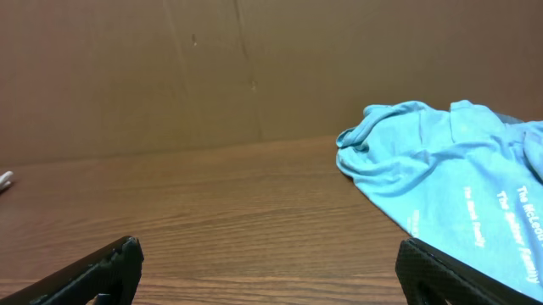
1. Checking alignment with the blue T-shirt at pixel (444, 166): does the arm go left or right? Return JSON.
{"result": "right"}
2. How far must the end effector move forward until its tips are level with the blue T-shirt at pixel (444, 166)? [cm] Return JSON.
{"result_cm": 25.3}
